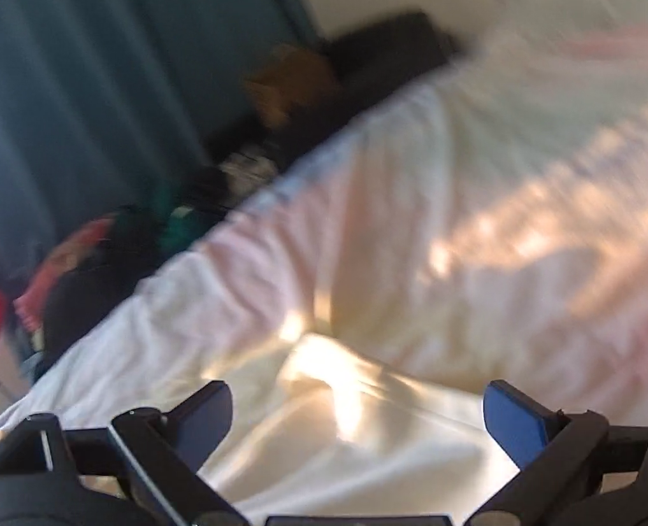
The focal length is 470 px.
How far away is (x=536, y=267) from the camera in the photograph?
345mm

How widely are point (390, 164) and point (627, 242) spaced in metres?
0.347

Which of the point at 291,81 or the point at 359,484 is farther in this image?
the point at 291,81

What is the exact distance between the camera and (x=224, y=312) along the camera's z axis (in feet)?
1.664

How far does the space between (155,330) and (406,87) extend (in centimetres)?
96.2

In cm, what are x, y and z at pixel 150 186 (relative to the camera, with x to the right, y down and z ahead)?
(-60.2, -26.6, 154.9)

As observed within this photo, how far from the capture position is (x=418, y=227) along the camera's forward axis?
0.472m

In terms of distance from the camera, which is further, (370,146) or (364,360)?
(370,146)

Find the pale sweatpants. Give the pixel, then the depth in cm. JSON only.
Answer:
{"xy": [369, 441], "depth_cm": 27.9}

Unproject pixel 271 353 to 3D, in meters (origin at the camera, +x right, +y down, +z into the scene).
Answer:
(-0.047, 0.080, 0.415)

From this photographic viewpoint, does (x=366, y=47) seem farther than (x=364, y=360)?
Yes

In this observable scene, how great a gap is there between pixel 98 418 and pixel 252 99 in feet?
4.434

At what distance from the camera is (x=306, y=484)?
278 mm

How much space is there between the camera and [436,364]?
32.9cm

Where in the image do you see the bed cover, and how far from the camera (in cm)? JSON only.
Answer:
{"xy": [573, 276], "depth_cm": 31.4}

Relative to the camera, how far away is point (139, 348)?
53.0cm

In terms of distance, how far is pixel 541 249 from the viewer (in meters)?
0.355

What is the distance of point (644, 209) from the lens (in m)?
0.321

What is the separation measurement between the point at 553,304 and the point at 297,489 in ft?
0.710
